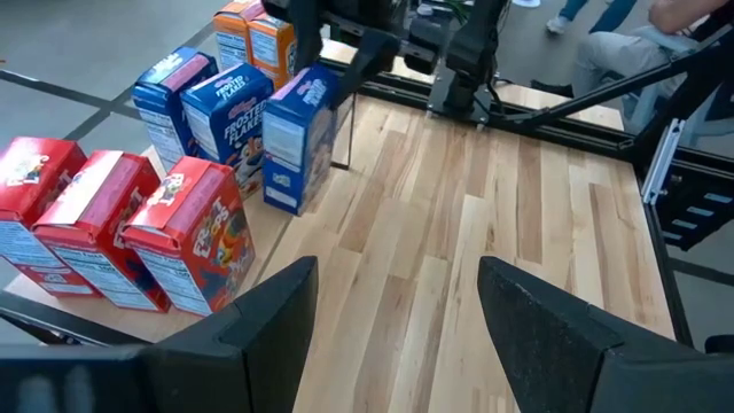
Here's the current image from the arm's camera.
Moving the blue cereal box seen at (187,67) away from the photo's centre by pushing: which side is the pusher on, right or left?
right
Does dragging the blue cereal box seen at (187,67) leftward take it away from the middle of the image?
yes
